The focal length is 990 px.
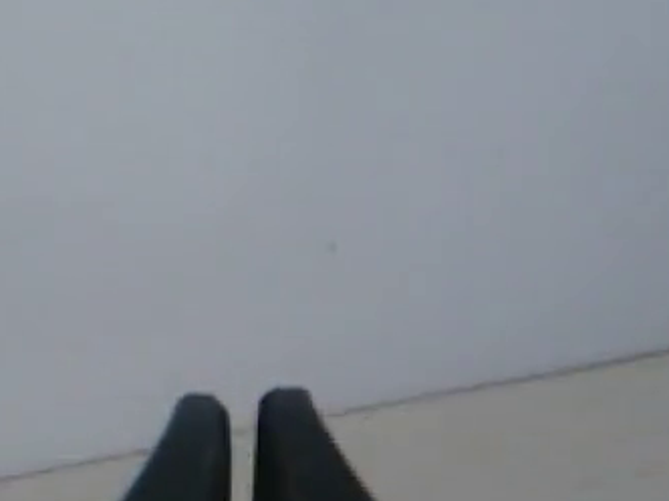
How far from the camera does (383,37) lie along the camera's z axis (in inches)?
12.11

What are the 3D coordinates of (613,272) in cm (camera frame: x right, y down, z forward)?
(11.1, 0.8, 41.2)

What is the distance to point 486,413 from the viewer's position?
0.433m

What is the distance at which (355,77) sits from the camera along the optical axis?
0.316m

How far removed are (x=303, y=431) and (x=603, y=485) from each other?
0.327 metres

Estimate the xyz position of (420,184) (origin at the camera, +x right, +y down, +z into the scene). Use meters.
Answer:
(0.030, -0.024, 0.355)

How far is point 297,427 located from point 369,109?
23.0 centimetres

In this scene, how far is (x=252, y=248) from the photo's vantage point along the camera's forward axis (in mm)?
359

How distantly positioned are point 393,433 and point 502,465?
0.045 meters

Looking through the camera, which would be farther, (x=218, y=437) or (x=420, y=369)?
(x=420, y=369)

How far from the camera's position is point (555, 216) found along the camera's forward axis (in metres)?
0.382

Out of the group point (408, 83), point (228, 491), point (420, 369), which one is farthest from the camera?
point (420, 369)

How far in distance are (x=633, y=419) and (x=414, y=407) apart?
8.9 cm

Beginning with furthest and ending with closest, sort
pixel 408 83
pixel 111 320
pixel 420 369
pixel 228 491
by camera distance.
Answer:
pixel 420 369 → pixel 111 320 → pixel 408 83 → pixel 228 491

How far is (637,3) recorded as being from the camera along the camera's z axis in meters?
0.322

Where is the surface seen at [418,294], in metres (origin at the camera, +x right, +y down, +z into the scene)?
(0.033, 0.017, 0.396)

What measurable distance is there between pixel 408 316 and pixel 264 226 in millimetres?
83

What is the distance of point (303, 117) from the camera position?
1.058 feet

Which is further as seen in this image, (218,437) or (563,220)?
(563,220)

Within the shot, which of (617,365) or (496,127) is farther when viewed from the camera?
(617,365)

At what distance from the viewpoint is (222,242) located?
353 millimetres

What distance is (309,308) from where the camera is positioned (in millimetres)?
389

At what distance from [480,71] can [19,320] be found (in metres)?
0.187
